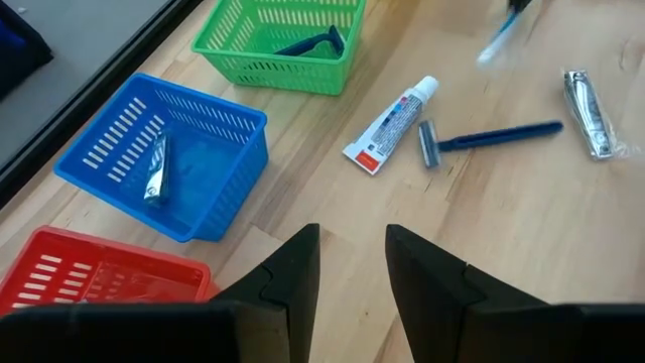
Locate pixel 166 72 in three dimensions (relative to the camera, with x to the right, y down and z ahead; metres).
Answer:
(-0.185, -0.131, 0.379)

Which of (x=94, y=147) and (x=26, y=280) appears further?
(x=94, y=147)

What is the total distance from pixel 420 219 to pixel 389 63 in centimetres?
16.8

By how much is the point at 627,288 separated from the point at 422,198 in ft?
0.468

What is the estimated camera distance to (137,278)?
0.881 ft

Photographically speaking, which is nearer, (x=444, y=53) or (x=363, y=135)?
(x=363, y=135)

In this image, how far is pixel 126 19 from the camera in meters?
1.917

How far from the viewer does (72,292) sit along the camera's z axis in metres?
0.263

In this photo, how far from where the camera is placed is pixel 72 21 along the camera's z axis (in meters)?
1.993

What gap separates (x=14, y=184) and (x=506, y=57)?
50.9 centimetres

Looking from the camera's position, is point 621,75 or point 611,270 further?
point 621,75

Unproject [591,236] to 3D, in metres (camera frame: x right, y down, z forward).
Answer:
(0.190, 0.037, 0.230)

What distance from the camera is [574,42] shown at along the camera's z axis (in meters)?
0.304

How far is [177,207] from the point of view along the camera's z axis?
0.293 m

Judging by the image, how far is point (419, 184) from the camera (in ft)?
0.881

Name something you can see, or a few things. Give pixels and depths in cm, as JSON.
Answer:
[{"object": "tube", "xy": [391, 126], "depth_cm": 28.0}, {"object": "dark razor", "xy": [313, 44], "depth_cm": 33.9}]

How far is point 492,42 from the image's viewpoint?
1.048 ft

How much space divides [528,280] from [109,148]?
36.1 cm
